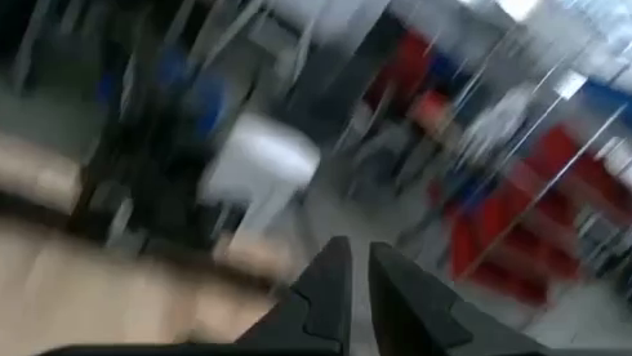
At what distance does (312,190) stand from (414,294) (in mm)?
3380

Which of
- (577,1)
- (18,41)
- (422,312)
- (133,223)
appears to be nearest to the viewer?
(422,312)

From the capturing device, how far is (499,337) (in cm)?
6.0

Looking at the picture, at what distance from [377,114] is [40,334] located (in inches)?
129.68

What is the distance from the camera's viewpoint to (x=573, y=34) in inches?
137.30

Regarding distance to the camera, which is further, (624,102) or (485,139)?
(485,139)

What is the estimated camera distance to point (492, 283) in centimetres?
307.2

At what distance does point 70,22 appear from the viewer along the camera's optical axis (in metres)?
2.510

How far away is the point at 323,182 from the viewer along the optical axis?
3723 mm

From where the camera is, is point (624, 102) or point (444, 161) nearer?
point (624, 102)

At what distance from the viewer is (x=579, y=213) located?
2.995 meters

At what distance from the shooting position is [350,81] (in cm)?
306.0

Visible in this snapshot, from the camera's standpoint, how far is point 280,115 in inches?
112.26

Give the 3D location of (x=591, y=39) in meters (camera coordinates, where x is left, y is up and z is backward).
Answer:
(-2.308, 1.161, -3.448)

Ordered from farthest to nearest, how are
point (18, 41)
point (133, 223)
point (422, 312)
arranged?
point (18, 41) → point (133, 223) → point (422, 312)

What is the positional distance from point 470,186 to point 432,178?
490 mm

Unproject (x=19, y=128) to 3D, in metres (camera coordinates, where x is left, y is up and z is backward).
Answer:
(1.361, 0.228, -1.924)

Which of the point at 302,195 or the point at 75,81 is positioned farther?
the point at 302,195

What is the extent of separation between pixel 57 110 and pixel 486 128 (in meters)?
2.860

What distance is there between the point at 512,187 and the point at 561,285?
3.571 ft

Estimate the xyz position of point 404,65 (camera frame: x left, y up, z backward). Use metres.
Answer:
(-0.810, 1.031, -3.820)

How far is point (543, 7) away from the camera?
352.7cm

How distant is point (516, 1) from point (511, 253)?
218.8cm
